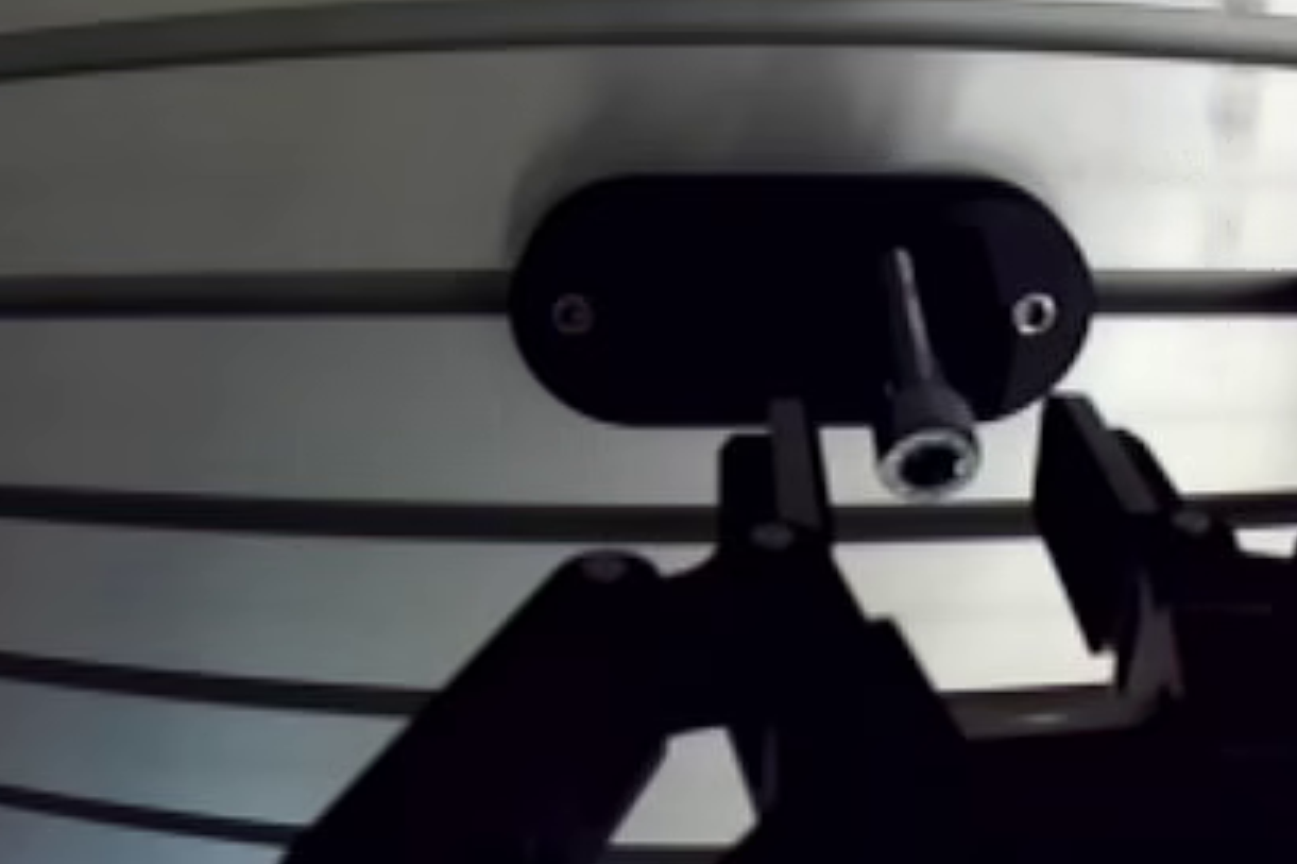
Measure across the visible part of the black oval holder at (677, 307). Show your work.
Physical size ≈ 10.6 cm
Opposite edges: (508, 299), (1097, 299)
Size in pixels = 1097 - 508 = 589 px
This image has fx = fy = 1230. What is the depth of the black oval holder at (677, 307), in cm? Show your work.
Distance = focal length × physical size / size in pixels = 1230 × 10.6 / 589 = 22.1 cm
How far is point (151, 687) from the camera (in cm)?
26.7
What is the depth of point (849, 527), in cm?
24.6
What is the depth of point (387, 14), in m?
0.21
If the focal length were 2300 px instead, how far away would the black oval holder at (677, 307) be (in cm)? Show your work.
Distance = focal length × physical size / size in pixels = 2300 × 10.6 / 589 = 41.4 cm
